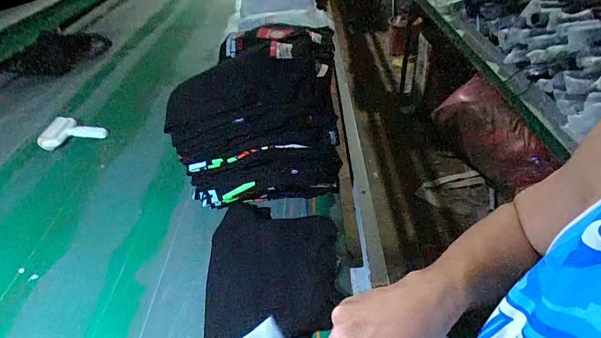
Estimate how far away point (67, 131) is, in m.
0.928
